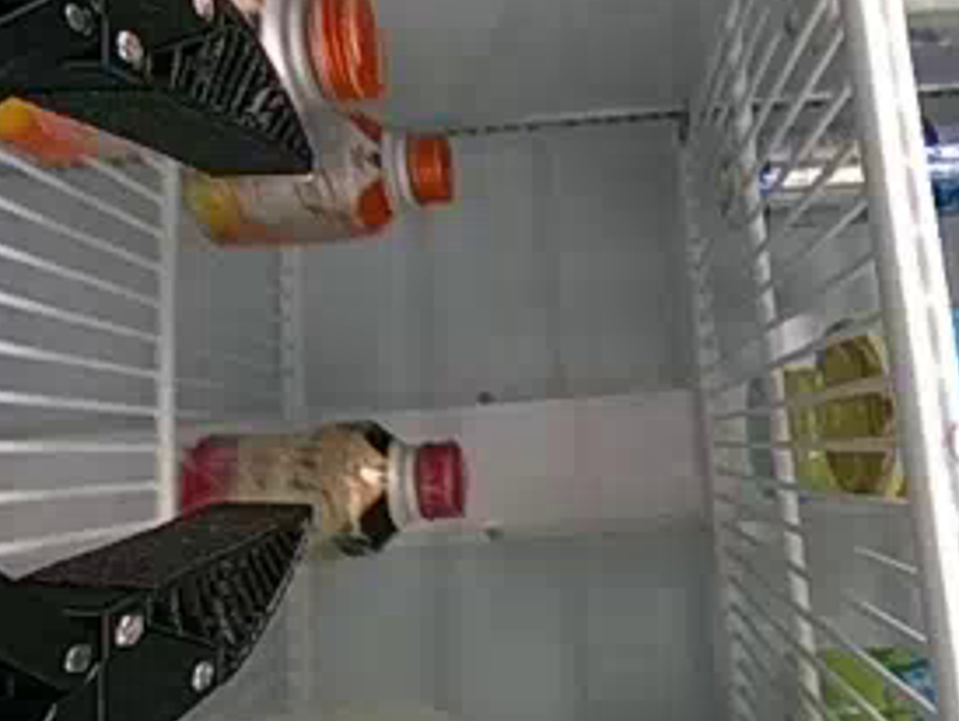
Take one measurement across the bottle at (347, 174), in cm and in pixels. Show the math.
True size ≈ 13.3 cm
Edges: (186, 189), (454, 165)
Size in the image = √((454 − 186)² + (189 − 165)²) = 269 px
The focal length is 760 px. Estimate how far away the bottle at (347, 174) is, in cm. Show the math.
Depth = focal length × true size ÷ size in the image = 760 × 13.3 ÷ 269 = 37.6 cm
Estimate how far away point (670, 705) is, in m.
0.501
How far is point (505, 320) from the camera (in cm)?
54.1
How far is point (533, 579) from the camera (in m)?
0.516
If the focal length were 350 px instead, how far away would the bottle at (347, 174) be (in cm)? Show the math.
Depth = focal length × true size ÷ size in the image = 350 × 13.3 ÷ 269 = 17.3 cm
